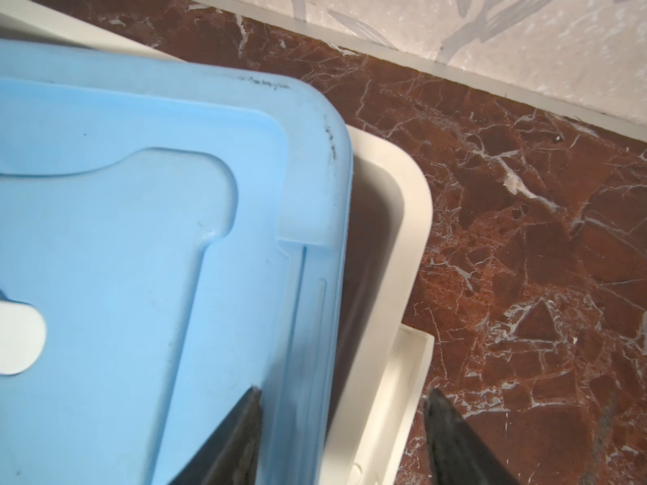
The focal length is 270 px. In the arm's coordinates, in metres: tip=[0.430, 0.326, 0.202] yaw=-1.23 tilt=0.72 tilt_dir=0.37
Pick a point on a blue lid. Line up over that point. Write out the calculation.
Blue lid: pixel (157, 180)
Going straight down, the gripper lands at: (338, 384)
Offset right in the picture ~ -0.077 m
Offset up in the picture ~ 0.080 m
Picture right, in the arm's axes = (cos(yaw), sin(yaw)) = (cos(-1.23), sin(-1.23)) = (0.334, -0.942)
Picture up, in the arm's axes = (-sin(yaw), cos(yaw)) = (0.942, 0.334)
Move = offset right * picture right + offset up * picture up = -0.077 * (0.334, -0.942) + 0.080 * (0.942, 0.334) = (0.050, 0.099) m
Target = tip + move = (0.430, 0.326) + (0.050, 0.099) = (0.480, 0.425) m
Distance to move = sqrt(0.050**2 + 0.099**2) = 0.111 m
Lined up to begin with (within 0.02 m)? 0.111 >= 0.02, so no
